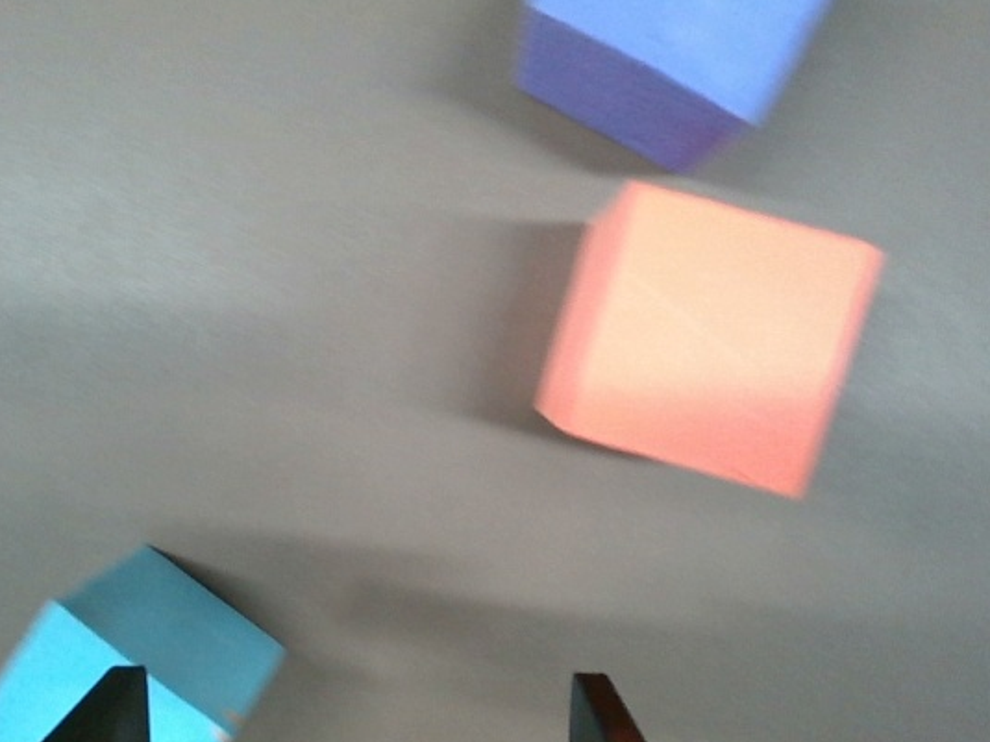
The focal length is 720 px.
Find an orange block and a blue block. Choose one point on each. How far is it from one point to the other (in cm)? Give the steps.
Orange block: pixel (715, 317), depth ≈ 17.0 cm
Blue block: pixel (668, 69), depth ≈ 16.5 cm
Difference in the image plane ≈ 5.8 cm
Depth difference = 17.0 − 16.5 = 0.5 cm
Total distance = √(difference in the image plane² + depth difference²) = √(5.8² + 0.5²) = 5.8 cm
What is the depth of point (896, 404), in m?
0.224
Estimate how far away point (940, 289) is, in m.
0.219
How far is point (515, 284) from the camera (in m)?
0.230
